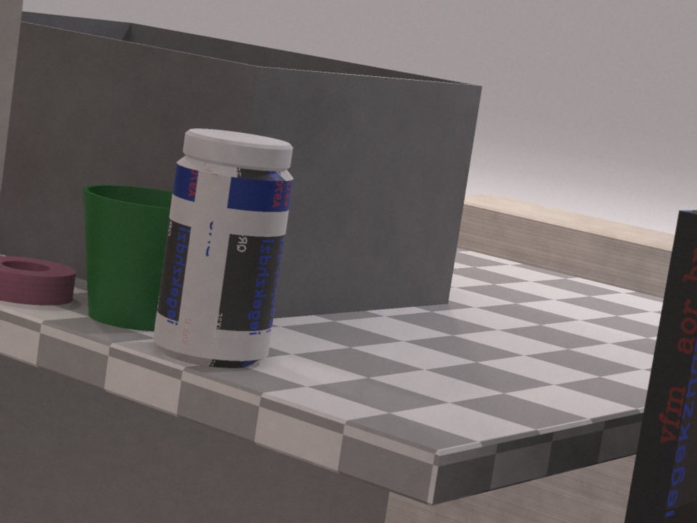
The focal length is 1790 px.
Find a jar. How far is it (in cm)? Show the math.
Pixel: (223, 248)
Edges: (208, 365), (240, 132)
Size in the image = sqrt((240 - 208)^2 + (365 - 132)^2) = 235 px
True size: about 13.8 cm
Depth = focal length * true size / size in the image = 1790 * 13.8 / 235 = 105.1 cm
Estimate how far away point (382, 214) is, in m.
1.294
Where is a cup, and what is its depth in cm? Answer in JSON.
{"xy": [125, 253], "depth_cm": 110.2}
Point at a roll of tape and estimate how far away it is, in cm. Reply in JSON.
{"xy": [35, 281], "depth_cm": 114.5}
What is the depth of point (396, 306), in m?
1.331
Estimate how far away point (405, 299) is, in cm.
133.9
